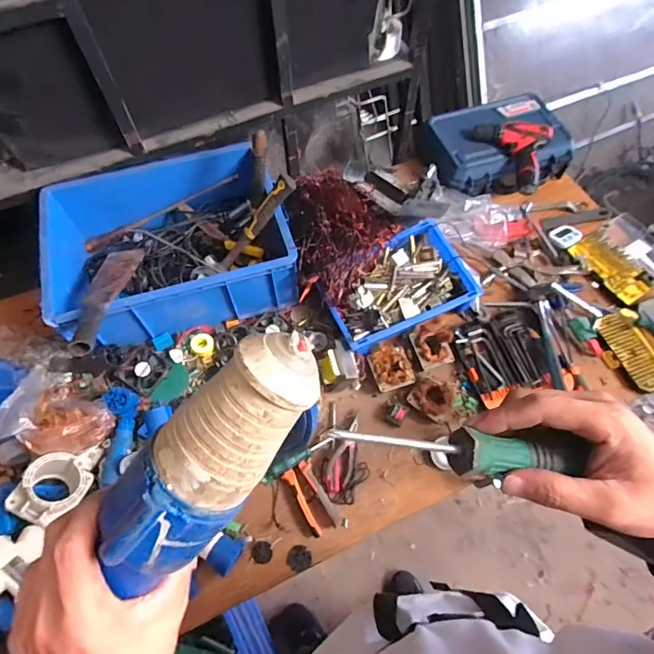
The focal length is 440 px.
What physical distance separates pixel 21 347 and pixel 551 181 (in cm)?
141.7

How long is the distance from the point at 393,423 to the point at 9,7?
98.8 cm

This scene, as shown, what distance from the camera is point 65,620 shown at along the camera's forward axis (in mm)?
229

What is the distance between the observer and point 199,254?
1.055m

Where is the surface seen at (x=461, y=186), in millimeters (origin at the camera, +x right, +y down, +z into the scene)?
(343, -359, 1133)

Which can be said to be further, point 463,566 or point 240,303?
point 463,566

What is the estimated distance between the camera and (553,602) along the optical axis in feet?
4.708

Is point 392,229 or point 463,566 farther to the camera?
point 463,566

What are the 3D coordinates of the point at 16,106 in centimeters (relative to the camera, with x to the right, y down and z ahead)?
(-62.4, -44.3, 89.3)

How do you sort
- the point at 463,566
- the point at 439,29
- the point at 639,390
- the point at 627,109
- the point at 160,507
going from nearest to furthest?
the point at 160,507
the point at 639,390
the point at 463,566
the point at 439,29
the point at 627,109

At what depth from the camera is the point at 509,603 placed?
578 mm

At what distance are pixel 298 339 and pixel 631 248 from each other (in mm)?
1281

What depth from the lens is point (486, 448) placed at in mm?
261

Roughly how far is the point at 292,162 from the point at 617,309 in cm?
90.4

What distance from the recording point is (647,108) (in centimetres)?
225.2

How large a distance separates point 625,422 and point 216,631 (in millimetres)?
1305

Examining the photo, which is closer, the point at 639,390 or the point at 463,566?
the point at 639,390

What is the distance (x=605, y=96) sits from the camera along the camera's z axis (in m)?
2.135

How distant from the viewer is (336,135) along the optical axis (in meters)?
1.561

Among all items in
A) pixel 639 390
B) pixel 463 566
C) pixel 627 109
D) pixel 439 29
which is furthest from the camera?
pixel 627 109

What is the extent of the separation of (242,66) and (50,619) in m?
1.088

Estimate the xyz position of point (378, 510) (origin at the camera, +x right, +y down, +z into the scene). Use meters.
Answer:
(0.099, 0.350, 0.846)

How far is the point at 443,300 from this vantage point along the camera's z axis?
0.979m
